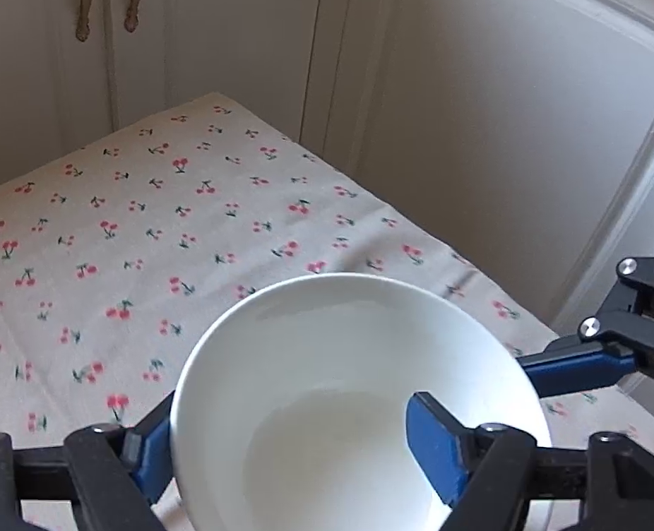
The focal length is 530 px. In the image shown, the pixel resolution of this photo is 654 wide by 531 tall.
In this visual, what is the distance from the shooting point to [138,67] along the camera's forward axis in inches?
24.40

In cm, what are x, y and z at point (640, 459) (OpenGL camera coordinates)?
(5.9, -3.6, -8.1)

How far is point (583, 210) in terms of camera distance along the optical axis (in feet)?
2.184

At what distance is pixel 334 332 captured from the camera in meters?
0.168

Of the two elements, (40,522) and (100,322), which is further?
(100,322)

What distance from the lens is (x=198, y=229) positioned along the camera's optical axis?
0.360 m

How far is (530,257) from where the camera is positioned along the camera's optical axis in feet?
2.518

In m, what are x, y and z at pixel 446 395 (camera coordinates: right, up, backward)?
(0.039, -0.042, -0.166)

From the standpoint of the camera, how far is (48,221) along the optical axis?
344mm

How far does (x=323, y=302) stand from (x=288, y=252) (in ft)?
0.629

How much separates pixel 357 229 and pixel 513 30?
0.426 meters

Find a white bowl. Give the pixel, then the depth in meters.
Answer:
[346,396], 0.171 meters

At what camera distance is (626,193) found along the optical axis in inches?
23.85

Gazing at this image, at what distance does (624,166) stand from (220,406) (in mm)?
634

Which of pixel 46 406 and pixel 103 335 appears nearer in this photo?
pixel 46 406

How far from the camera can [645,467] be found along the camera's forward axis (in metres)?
0.078

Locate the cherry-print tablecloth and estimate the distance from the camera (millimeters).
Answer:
(27, 284), 303 millimeters

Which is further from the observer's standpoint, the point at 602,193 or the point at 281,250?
the point at 602,193

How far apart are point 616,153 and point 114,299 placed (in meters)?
0.602
